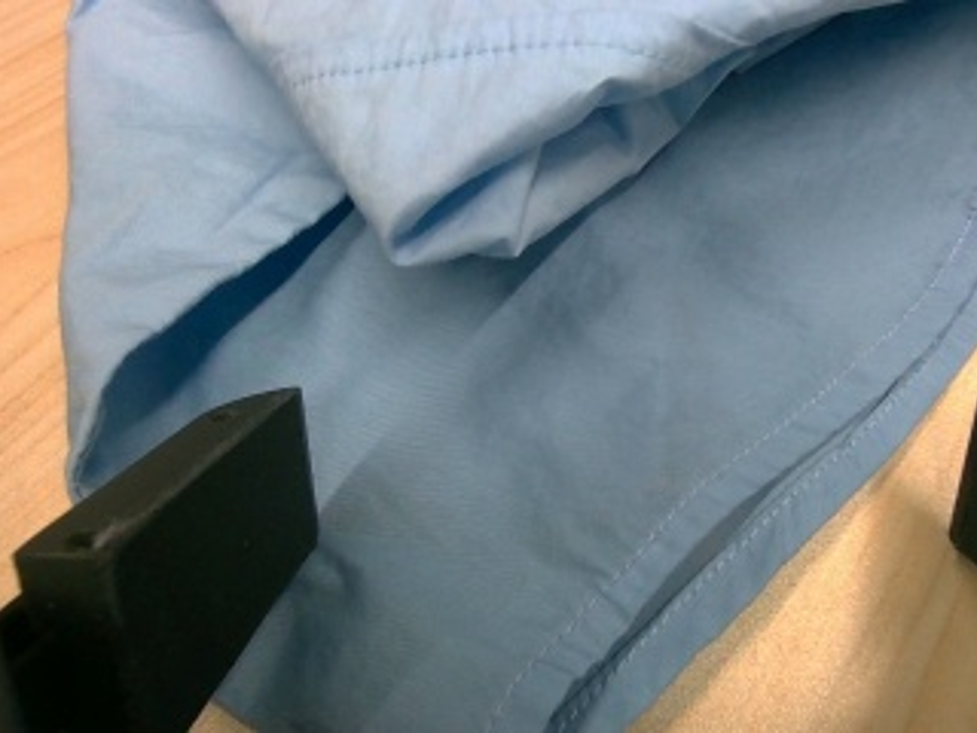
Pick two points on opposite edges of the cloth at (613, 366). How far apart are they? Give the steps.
Real span ≈ 12.8 cm
Edges: (68, 366), (957, 366)
Apparent span = 957 - 68 = 889 px
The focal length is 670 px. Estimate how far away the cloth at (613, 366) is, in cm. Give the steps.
Distance from the camera = focal length * real span / apparent span = 670 * 12.8 / 889 = 9.6 cm
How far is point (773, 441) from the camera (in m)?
0.10
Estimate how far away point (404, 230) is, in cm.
8.1
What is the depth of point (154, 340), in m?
0.09
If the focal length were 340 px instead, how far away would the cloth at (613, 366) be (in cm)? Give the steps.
Distance from the camera = focal length * real span / apparent span = 340 * 12.8 / 889 = 4.9 cm
